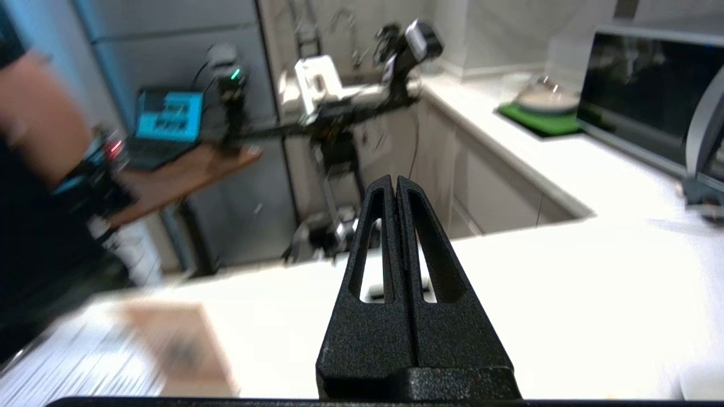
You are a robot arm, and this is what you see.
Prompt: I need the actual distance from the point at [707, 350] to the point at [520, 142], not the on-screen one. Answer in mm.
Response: 707 mm or so.

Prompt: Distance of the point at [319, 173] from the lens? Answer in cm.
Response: Maybe 145.8 cm.

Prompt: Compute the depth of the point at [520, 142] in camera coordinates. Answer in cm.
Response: Its depth is about 106.1 cm.

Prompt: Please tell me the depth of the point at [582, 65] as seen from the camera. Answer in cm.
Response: 146.0 cm from the camera.

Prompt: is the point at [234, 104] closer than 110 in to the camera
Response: Yep.

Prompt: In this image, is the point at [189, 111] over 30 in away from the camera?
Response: Yep.

